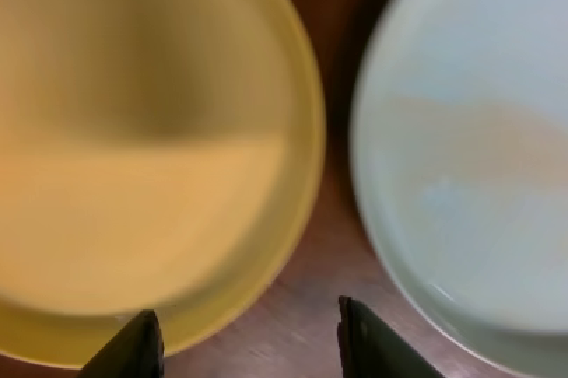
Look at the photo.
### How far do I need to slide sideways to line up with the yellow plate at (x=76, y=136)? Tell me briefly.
Approximately 68 mm to the left.

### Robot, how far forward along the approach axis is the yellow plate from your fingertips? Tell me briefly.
Estimated 106 mm.

